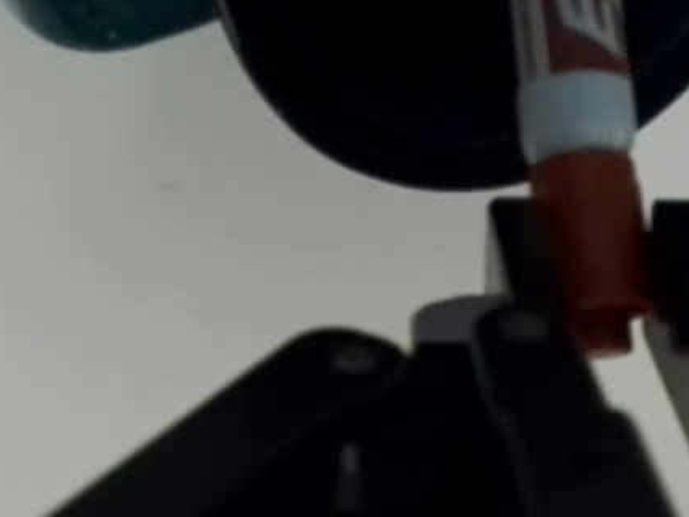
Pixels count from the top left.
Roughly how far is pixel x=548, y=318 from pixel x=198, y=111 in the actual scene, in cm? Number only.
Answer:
16.7
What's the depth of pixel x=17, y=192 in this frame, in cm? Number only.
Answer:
27.7
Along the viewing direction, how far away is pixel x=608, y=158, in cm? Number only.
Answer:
16.5
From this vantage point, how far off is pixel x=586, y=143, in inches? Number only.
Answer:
6.5
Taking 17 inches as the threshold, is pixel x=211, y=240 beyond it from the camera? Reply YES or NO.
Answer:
NO
